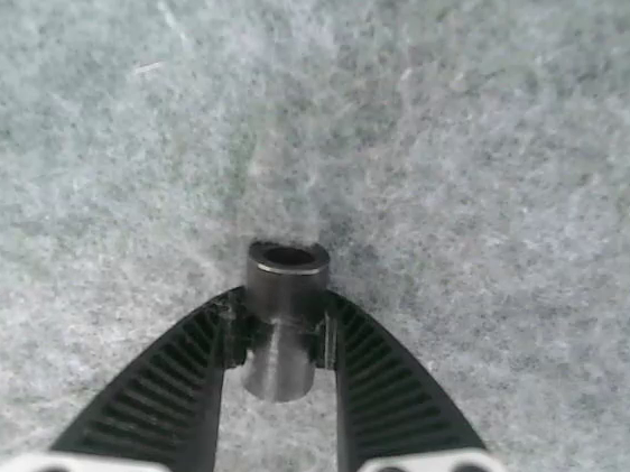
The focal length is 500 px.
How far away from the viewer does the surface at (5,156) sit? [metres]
The surface at (5,156) sits about 0.114 metres away.
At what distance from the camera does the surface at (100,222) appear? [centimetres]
About 12.0 centimetres.
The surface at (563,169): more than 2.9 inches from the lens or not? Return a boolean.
True
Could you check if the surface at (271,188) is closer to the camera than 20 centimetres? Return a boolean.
True
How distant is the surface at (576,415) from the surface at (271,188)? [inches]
Approximately 4.0 inches.
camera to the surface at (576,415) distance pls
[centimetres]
Looks like 13.6 centimetres.
